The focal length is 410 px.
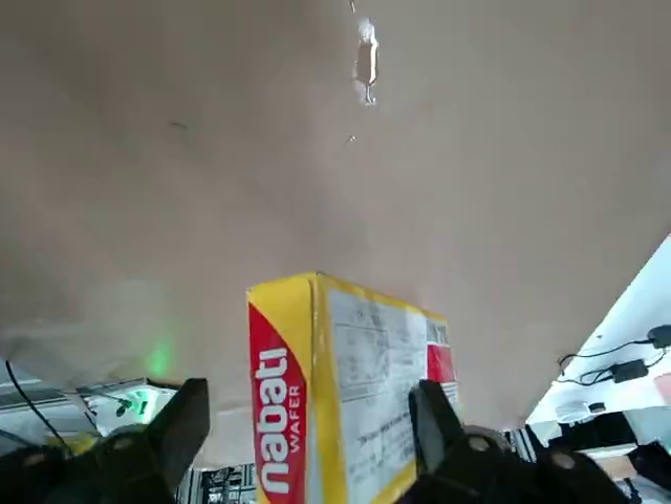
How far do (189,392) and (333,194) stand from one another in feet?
1.365

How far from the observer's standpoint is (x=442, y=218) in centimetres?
57.8

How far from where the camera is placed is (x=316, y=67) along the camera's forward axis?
0.395 m

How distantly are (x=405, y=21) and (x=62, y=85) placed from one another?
1.079 ft

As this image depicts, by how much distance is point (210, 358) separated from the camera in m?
0.831

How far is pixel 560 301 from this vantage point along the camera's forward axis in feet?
2.594

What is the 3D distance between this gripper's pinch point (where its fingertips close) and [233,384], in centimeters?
84.8

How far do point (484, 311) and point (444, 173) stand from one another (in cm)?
38.0

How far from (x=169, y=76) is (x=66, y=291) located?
41.1 cm

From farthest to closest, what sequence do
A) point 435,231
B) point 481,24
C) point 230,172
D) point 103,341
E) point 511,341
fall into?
1. point 511,341
2. point 103,341
3. point 435,231
4. point 230,172
5. point 481,24

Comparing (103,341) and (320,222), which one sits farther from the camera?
(103,341)

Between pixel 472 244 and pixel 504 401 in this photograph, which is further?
pixel 504 401

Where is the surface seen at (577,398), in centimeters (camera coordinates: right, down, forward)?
(74.9, 43.9, 126.0)

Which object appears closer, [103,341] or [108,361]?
[103,341]

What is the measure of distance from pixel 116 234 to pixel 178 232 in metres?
0.080

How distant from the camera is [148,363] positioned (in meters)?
0.820

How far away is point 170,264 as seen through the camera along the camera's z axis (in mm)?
597

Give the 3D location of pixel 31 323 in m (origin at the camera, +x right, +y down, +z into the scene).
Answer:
(-0.511, 0.111, 0.674)

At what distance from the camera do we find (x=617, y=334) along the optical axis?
0.931 meters

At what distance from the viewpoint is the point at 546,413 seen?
4.421 feet

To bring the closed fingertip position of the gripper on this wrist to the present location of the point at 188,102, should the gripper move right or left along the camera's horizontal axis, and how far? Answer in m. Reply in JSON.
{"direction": "left", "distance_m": 0.143}

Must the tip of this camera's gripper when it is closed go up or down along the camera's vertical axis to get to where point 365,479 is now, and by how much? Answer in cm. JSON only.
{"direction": "down", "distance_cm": 2.0}

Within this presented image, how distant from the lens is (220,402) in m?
1.008

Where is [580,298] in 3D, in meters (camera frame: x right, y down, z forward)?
(0.474, 0.080, 0.788)

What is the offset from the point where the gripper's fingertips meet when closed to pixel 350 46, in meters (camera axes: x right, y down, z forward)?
(0.021, -0.250, 0.227)

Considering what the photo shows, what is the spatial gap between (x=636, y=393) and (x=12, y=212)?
1.638 meters

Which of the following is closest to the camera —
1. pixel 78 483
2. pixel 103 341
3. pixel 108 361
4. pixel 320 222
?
pixel 78 483
